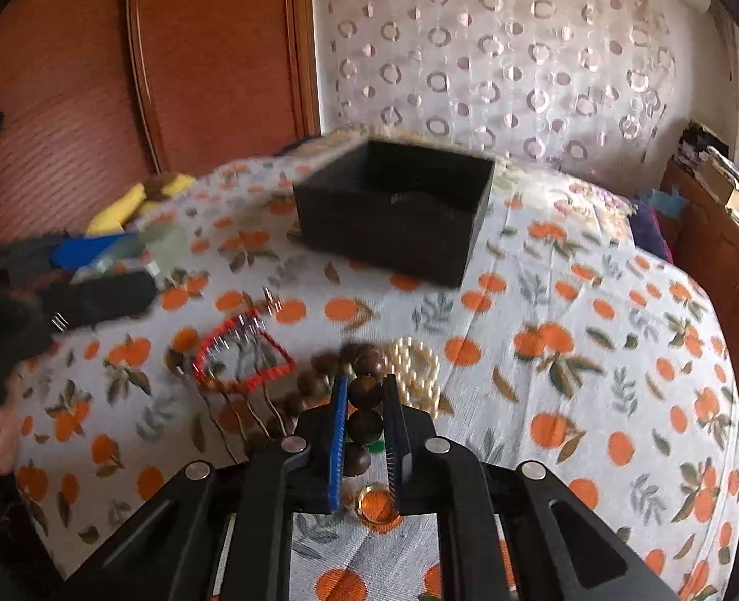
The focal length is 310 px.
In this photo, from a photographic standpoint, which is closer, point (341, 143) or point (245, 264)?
point (245, 264)

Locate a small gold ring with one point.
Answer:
(374, 508)

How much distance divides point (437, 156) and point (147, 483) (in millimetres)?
330

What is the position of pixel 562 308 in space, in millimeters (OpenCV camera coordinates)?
(139, 5, 193)

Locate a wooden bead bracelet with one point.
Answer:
(367,392)

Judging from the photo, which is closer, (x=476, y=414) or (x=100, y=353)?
(x=476, y=414)

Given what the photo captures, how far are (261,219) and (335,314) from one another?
0.15 m

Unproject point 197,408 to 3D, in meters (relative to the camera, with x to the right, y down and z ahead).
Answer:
(-0.096, 0.060, 0.149)

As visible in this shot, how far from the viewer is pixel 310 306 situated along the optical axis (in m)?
0.20

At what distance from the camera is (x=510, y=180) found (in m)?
0.99

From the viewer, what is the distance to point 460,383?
0.16 m

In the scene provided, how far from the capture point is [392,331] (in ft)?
0.61

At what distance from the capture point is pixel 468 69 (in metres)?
1.47

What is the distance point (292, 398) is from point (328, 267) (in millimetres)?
109

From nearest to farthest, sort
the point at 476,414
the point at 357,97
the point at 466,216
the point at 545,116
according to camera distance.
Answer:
the point at 476,414 → the point at 466,216 → the point at 545,116 → the point at 357,97

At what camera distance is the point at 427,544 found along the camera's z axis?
0.10 m

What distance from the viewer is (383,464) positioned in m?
0.13

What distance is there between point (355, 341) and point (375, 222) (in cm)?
7.7

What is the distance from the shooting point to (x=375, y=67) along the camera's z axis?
1694 millimetres

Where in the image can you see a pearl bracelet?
(417, 366)
